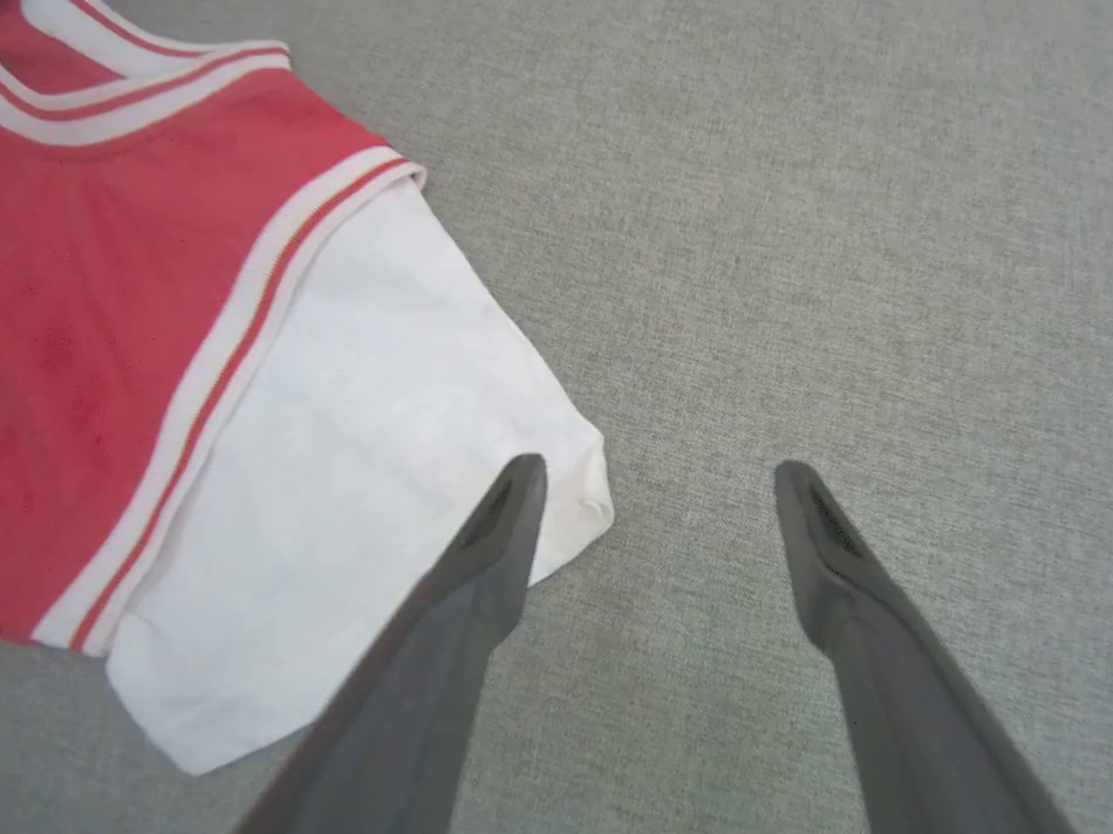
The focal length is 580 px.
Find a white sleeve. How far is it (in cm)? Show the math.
Position in the image: (405, 390)
Edges: (111, 647), (525, 339)
Size in pixels = √((525 − 111)² + (647 − 339)²) = 516 px
Actual size ≈ 13.4 cm
Distance = focal length × actual size ÷ size in pixels = 580 × 13.4 ÷ 516 = 15.1 cm
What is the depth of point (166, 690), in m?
0.140
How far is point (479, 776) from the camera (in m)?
0.139
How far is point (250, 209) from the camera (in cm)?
17.5
